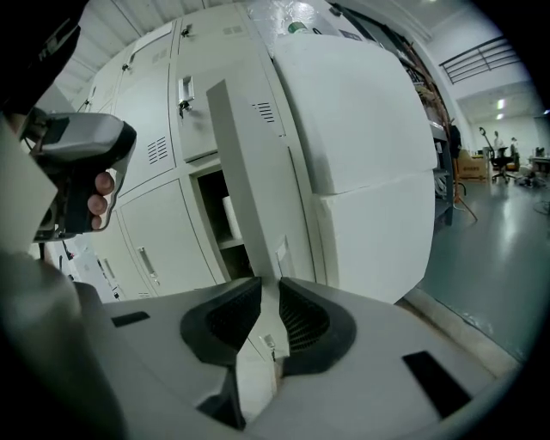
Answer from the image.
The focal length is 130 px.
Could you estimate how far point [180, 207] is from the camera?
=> 290 millimetres from the camera.
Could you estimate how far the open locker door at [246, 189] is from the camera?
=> 102 millimetres from the camera.
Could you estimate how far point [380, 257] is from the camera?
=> 303 millimetres from the camera.
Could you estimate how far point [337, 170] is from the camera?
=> 259 millimetres from the camera.
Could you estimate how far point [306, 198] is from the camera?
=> 320 millimetres from the camera.
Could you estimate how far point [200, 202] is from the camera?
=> 309 millimetres from the camera.
